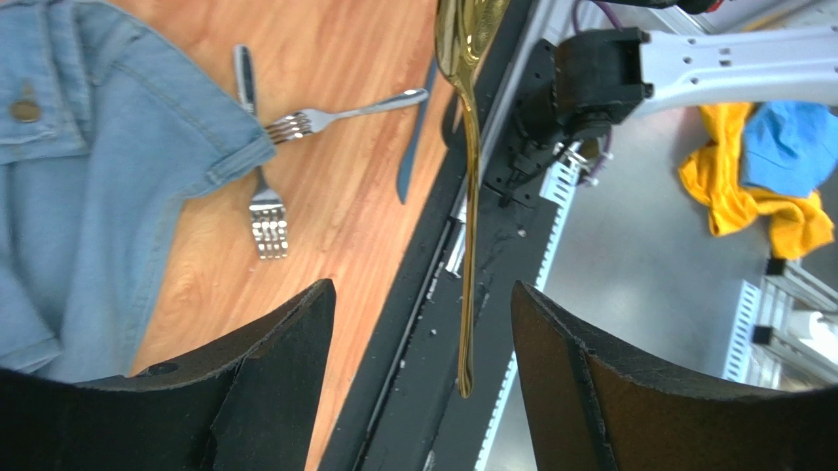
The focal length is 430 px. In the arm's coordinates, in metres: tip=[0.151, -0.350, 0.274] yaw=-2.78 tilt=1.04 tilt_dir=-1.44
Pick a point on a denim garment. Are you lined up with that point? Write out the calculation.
Denim garment: pixel (141, 139)
Where the gripper would land, going straight down: (320, 291)
Offset right in the picture: about -0.144 m
Offset up in the picture: about 0.112 m
Picture right, in the arm's axes = (cos(yaw), sin(yaw)) = (cos(-2.78), sin(-2.78)) = (-0.935, -0.354)
Picture up, in the arm's axes = (-sin(yaw), cos(yaw)) = (0.354, -0.935)
Move = offset right * picture right + offset up * picture up = -0.144 * (-0.935, -0.354) + 0.112 * (0.354, -0.935) = (0.174, -0.054) m
Goal = tip + move = (0.151, -0.350) + (0.174, -0.054) = (0.325, -0.404) m
Distance to move = sqrt(0.174^2 + (-0.054)^2) = 0.182 m
Lined up (within 0.02 m)? 0.182 >= 0.02, so no
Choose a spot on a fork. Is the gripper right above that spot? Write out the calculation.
Fork: pixel (304, 123)
Where the gripper would land, going straight down: (320, 291)
Offset right in the picture: about -0.022 m
Offset up in the picture: about 0.153 m
Picture right, in the arm's axes = (cos(yaw), sin(yaw)) = (cos(-2.78), sin(-2.78)) = (-0.935, -0.354)
Picture up, in the arm's axes = (-sin(yaw), cos(yaw)) = (0.354, -0.935)
Move = offset right * picture right + offset up * picture up = -0.022 * (-0.935, -0.354) + 0.153 * (0.354, -0.935) = (0.075, -0.135) m
Goal = tip + move = (0.151, -0.350) + (0.075, -0.135) = (0.226, -0.485) m
Distance to move = sqrt(0.075^2 + (-0.135)^2) = 0.154 m
Lined up (within 0.02 m)? 0.154 >= 0.02, so no
